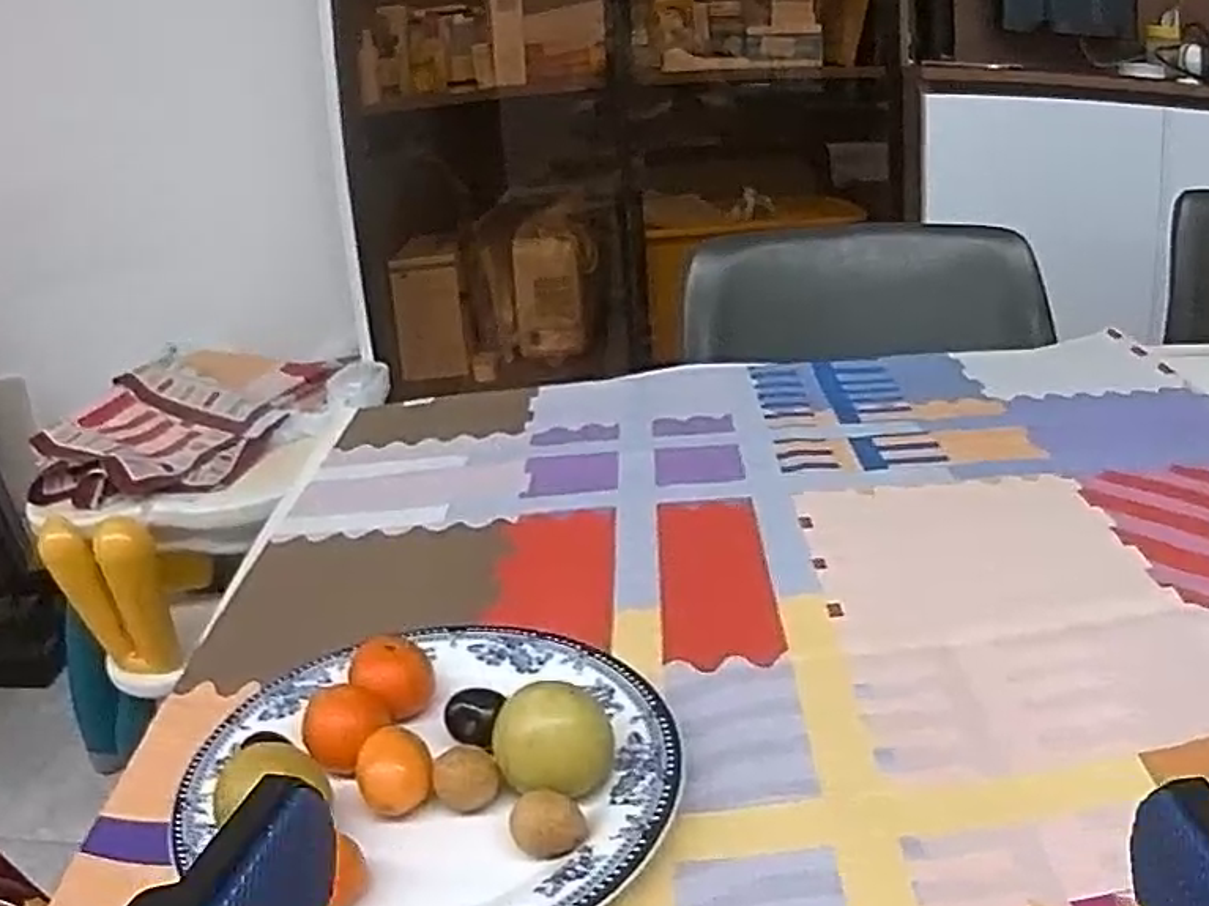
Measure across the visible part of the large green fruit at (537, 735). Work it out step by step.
True size: about 4.7 cm
Opposite edges: (494, 730), (614, 744)
Size in pixels = sqrt((614 - 494)^2 + (744 - 730)^2) = 121 px
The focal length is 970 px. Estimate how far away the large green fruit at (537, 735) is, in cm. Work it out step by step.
Distance = focal length * true size / size in pixels = 970 * 4.7 / 121 = 37.7 cm
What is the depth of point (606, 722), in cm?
37.6
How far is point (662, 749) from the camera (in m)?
0.387
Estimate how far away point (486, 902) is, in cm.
32.3
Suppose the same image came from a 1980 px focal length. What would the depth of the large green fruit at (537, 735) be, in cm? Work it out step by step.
Distance = focal length * true size / size in pixels = 1980 * 4.7 / 121 = 76.9 cm
